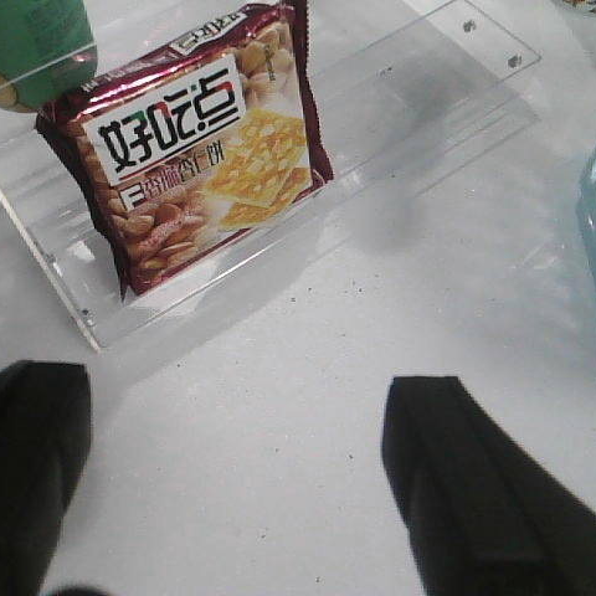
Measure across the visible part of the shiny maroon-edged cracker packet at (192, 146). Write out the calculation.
True size ≈ 13.3 cm
Opposite edges: (87, 201), (309, 86)
Size in pixels = sqrt((309 - 87)^2 + (201 - 86)^2) = 250 px
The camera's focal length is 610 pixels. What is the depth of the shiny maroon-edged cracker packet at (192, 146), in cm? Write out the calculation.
Depth = focal length * true size / size in pixels = 610 * 13.3 / 250 = 32.5 cm
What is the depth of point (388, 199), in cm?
39.5
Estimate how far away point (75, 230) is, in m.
0.39
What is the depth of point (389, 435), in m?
0.11
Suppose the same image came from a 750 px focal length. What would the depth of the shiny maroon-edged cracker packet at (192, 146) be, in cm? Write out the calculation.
Depth = focal length * true size / size in pixels = 750 * 13.3 / 250 = 39.9 cm
